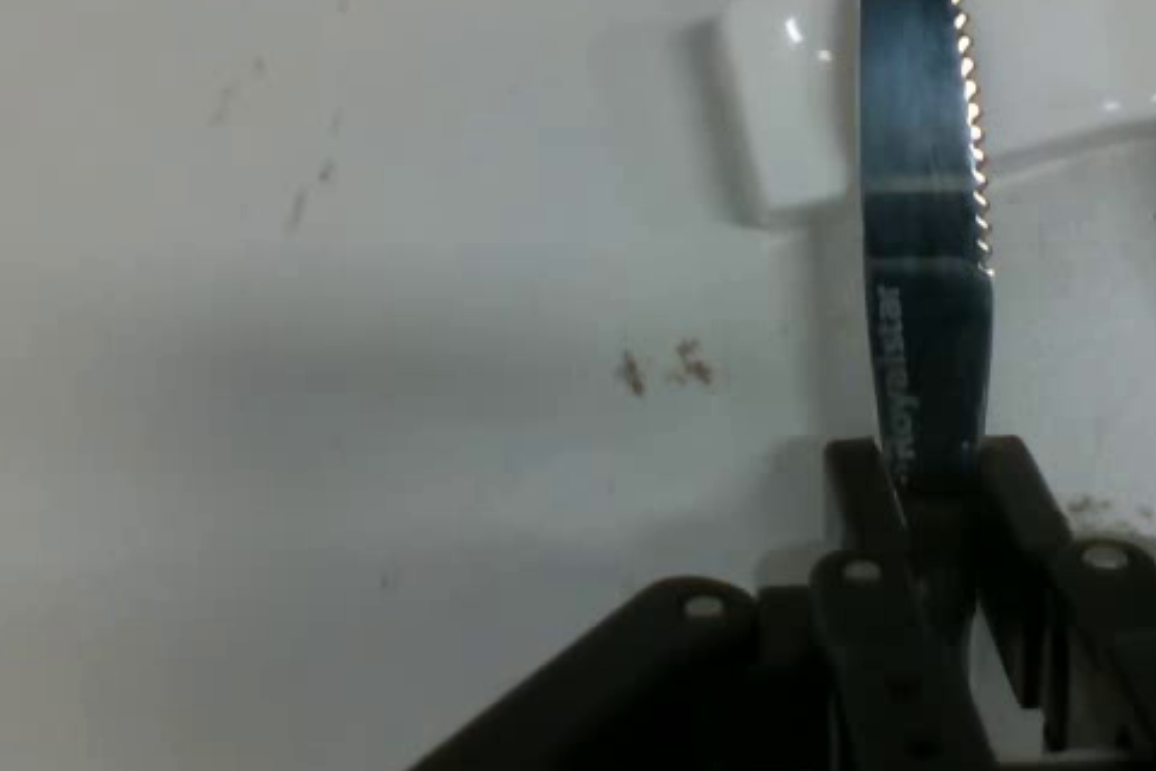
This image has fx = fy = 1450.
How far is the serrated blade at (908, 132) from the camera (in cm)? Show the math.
Actual span ≈ 1.5 cm
Edges: (858, 135), (980, 128)
Apparent span = √((980 - 858)² + (135 - 128)²) = 122 px
Depth = focal length × actual span / apparent span = 1450 × 1.5 / 122 = 17.8 cm
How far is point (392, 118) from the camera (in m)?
0.219
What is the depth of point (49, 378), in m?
0.224
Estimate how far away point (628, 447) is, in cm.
21.6
